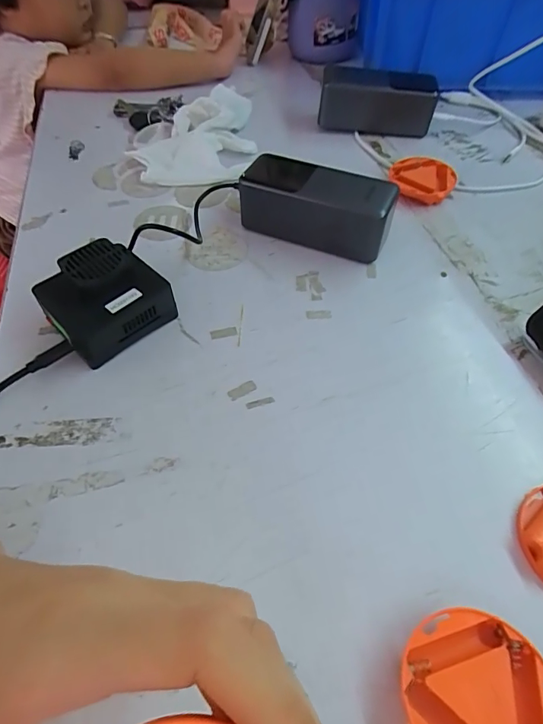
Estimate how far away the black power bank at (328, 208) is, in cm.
38.3
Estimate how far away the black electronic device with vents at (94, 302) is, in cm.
31.2
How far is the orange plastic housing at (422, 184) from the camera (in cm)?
43.7
